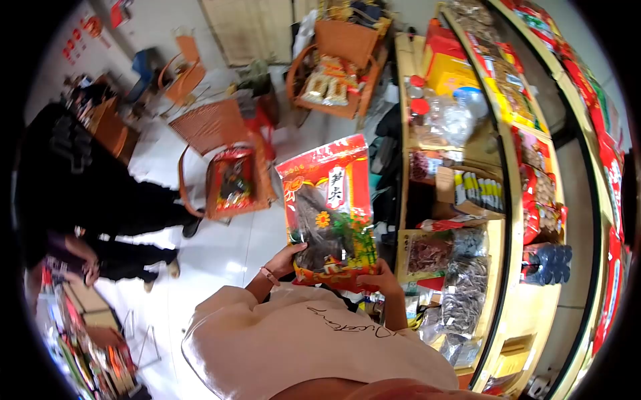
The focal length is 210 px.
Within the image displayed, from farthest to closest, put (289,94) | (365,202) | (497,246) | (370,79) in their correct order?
(289,94) → (370,79) → (497,246) → (365,202)

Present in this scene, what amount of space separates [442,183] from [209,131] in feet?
3.70

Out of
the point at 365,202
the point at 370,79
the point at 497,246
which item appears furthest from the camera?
the point at 370,79

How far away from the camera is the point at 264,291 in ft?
1.50

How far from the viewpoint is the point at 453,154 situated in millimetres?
867

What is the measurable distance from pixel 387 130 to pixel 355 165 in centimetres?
132.9

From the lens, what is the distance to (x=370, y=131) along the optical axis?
161.9 cm

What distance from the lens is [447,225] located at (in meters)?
0.71

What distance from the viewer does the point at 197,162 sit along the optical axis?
1.49 meters

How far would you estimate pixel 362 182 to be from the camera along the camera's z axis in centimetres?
44.2

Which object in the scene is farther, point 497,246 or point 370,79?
point 370,79

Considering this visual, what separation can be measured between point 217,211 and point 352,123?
4.311ft

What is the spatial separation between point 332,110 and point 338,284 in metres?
1.25

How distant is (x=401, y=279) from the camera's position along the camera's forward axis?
2.598 ft

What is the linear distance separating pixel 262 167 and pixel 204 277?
1191mm

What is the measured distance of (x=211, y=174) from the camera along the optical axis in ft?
3.64

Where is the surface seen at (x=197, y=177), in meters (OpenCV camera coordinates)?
(-1.101, -0.202, 1.507)

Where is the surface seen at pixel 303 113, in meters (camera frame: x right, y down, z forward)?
(-0.196, -0.768, 1.677)

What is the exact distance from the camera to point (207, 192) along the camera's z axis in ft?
3.64

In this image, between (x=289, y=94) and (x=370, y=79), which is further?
(x=289, y=94)

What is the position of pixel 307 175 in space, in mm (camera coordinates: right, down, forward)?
(-46, -66, 531)

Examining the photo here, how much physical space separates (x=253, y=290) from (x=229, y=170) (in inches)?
32.52
